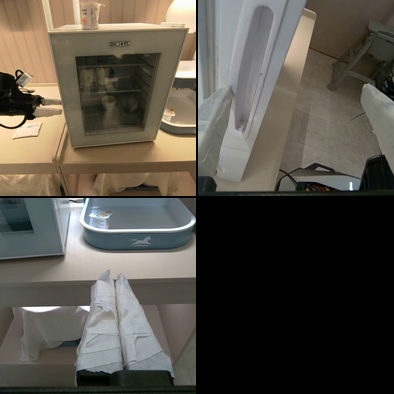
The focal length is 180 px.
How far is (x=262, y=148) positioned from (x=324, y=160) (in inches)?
40.98

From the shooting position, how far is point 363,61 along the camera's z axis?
1704 mm

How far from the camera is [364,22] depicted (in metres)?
1.719

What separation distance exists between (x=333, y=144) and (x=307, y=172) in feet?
1.473

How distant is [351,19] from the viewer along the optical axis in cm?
172.1

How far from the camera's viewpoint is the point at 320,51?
2.036 meters

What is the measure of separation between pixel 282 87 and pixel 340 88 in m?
1.465

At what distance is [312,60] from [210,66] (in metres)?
1.895

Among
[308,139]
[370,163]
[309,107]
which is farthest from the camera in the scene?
[309,107]

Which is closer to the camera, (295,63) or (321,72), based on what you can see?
(295,63)

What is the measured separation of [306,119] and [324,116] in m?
0.192

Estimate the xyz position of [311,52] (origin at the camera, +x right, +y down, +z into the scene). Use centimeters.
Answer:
(17.3, -52.1, 205.9)

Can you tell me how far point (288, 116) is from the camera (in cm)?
44.8

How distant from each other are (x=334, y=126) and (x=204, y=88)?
1481 mm

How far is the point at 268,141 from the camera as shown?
0.383 metres

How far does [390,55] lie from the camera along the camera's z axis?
156.1 centimetres

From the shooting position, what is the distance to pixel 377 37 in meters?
1.486

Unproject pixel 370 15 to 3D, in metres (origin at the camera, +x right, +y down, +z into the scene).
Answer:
(0.667, -0.751, 1.664)

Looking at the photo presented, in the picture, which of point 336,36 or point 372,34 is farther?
point 336,36

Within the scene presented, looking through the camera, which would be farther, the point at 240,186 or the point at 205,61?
the point at 240,186

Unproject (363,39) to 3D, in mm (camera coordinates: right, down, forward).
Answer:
(591, -515, 1615)

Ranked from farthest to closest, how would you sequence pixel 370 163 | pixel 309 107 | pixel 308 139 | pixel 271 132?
pixel 309 107
pixel 308 139
pixel 370 163
pixel 271 132

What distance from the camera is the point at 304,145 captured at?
4.290 feet
